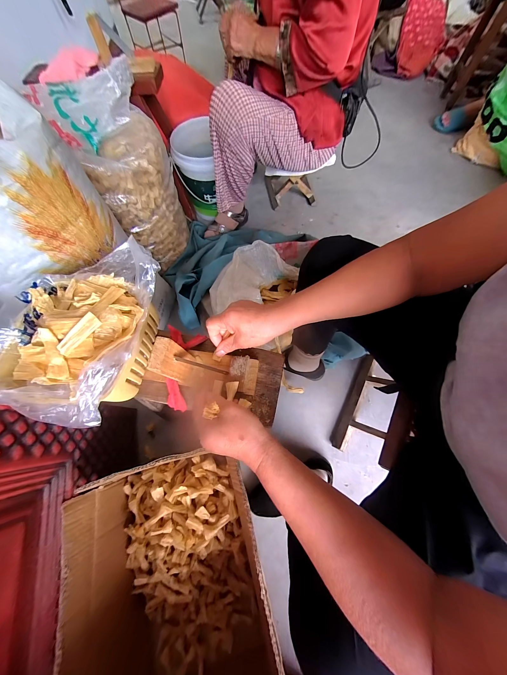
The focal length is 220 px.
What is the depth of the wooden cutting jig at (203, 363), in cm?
31.5
